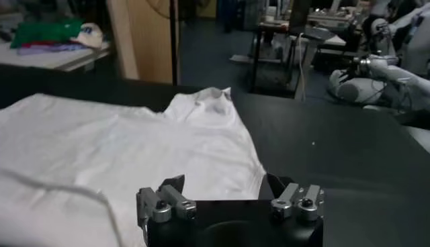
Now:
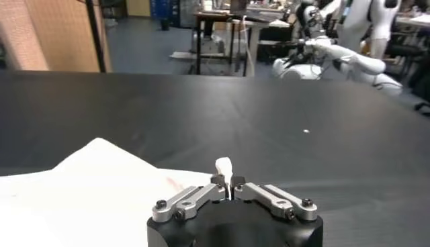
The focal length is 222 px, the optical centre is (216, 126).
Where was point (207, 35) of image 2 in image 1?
[267, 42]
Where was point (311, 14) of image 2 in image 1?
[378, 28]
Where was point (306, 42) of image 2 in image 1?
[360, 61]
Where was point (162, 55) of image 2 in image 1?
[223, 58]
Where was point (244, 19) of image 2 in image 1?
[301, 36]
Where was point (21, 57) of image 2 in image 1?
[125, 62]
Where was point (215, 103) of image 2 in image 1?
[257, 117]
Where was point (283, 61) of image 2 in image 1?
[341, 73]
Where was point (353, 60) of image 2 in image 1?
[410, 82]
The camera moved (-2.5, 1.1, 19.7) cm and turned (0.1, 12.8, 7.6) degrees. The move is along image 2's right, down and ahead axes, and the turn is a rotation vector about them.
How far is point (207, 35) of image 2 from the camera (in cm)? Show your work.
Match in image 1: (267, 42)
Lens distortion: small
Corrected for the turn = (267, 42) rotated by (-0.1, -12.8, -7.6) degrees = (205, 41)
Shift in y = 41 - 35 = 6 px, too small to triangulate
Depth: about 361.8 cm
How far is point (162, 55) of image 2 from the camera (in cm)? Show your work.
Match in image 1: (223, 58)
Lens distortion: small
Corrected for the turn = (223, 58) rotated by (-0.1, -12.8, -7.6) degrees = (164, 60)
Shift in y = 60 - 55 = 5 px, too small to triangulate
Depth: about 344.1 cm
